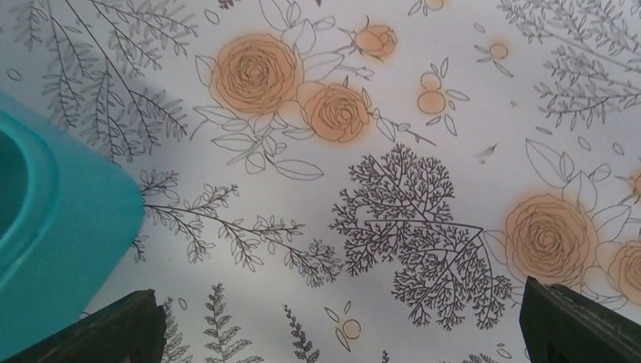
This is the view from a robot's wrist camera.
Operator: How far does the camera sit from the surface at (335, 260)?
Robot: 6.3 in
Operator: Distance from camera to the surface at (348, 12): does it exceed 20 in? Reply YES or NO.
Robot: NO
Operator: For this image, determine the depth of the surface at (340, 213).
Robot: 6.5 in
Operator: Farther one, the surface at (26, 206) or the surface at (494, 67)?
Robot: The surface at (494, 67)
